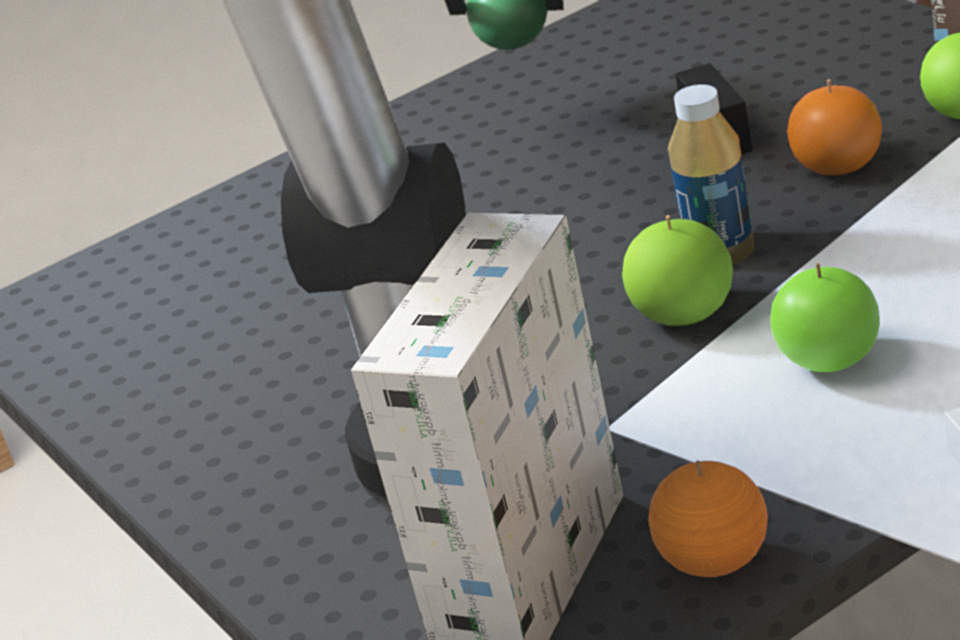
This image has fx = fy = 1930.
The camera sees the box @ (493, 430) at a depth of 3.3 ft.
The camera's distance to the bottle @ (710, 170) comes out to 4.5 ft.
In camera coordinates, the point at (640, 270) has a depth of 4.3 ft.
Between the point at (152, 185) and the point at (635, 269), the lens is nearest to the point at (635, 269).
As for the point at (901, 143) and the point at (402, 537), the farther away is the point at (901, 143).
